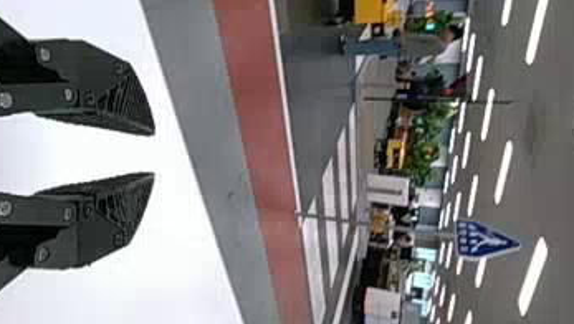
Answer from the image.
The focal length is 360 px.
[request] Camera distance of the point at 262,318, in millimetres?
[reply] The point at 262,318 sits about 3142mm away.
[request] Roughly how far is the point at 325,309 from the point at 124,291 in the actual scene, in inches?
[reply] 215.5in
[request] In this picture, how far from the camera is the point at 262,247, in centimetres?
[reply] Depth: 304.1cm.
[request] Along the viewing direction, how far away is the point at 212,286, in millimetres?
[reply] Depth: 678mm.
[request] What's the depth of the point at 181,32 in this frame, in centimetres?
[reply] Estimated at 178.4cm.
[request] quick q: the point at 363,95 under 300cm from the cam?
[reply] no
